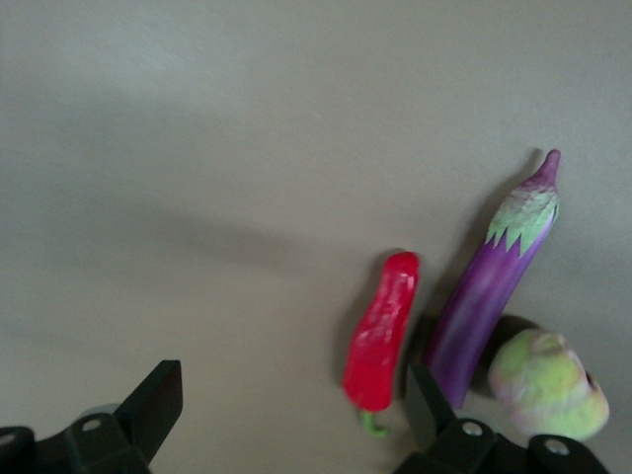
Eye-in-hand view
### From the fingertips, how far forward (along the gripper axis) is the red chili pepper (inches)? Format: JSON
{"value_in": 4.9}

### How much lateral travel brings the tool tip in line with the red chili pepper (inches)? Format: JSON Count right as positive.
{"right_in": 2.0}

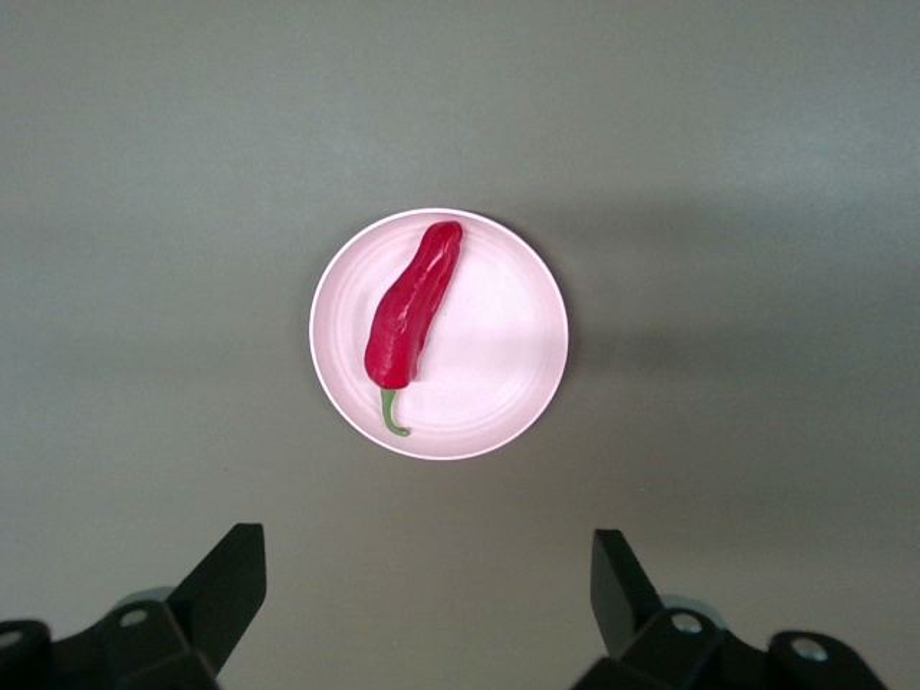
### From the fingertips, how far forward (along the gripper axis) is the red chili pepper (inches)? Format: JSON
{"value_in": 9.6}

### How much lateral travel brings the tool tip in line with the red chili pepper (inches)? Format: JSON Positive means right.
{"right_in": -1.2}

